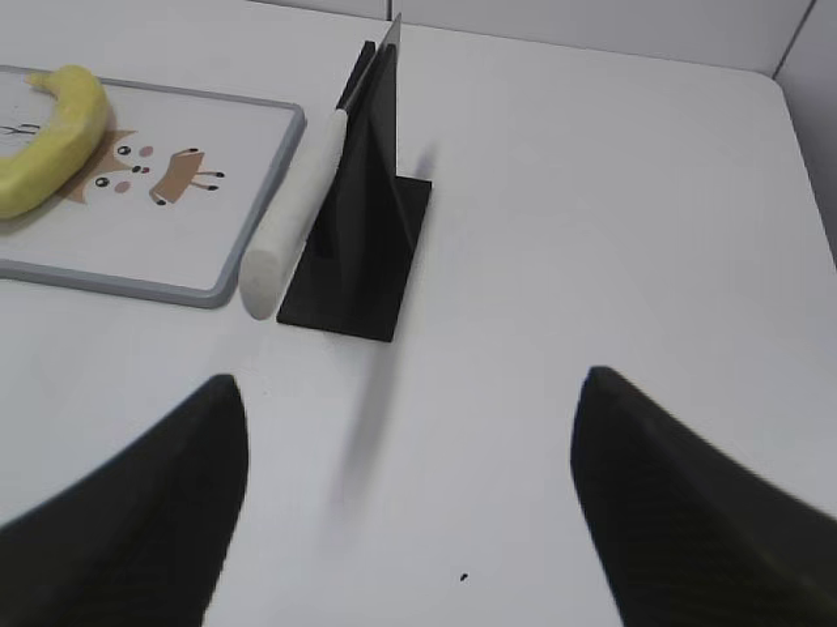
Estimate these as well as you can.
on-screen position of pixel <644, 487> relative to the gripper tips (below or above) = below
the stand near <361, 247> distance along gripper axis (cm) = 30
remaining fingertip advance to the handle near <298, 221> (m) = 0.17
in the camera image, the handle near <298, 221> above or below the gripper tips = above
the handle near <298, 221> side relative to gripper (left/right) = left
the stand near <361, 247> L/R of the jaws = left
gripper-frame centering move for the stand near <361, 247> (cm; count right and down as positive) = -3, 8
